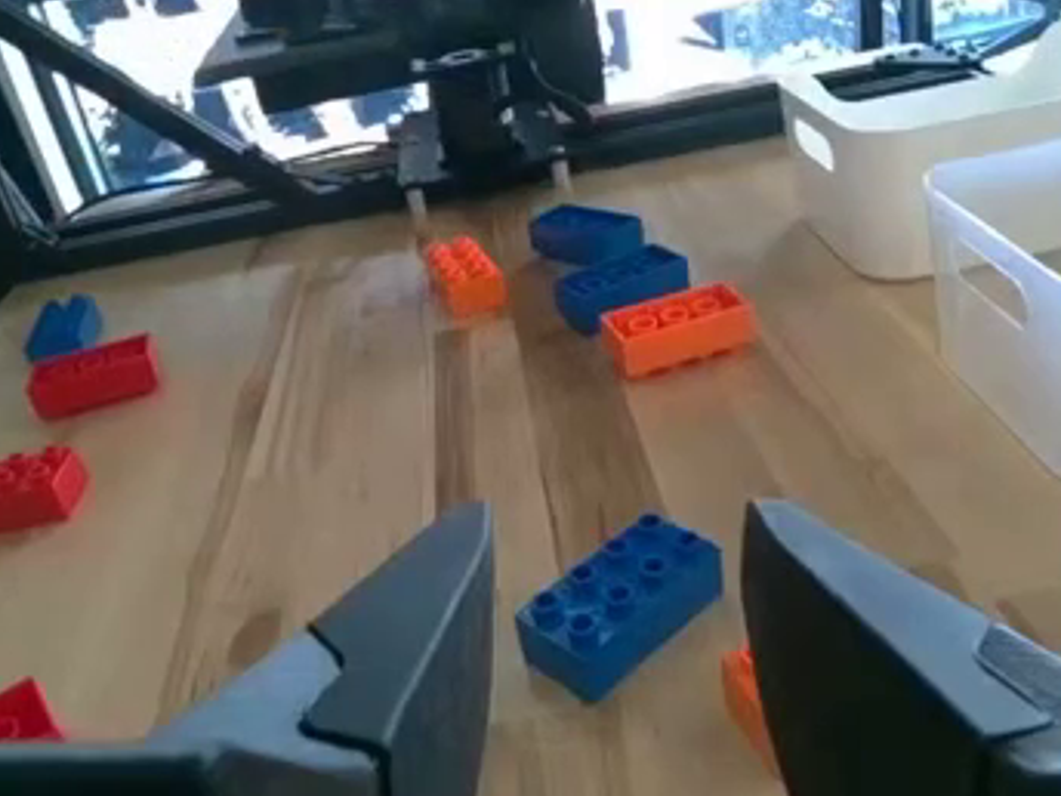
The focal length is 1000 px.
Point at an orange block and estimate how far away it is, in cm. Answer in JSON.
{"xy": [683, 325], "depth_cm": 46.1}
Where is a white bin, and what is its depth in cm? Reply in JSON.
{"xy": [868, 146], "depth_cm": 47.6}
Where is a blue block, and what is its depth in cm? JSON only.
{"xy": [633, 593], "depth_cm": 30.8}
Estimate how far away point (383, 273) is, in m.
0.63
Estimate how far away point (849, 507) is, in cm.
36.2
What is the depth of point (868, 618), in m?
0.08
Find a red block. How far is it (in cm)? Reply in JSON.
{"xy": [16, 492], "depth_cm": 43.1}
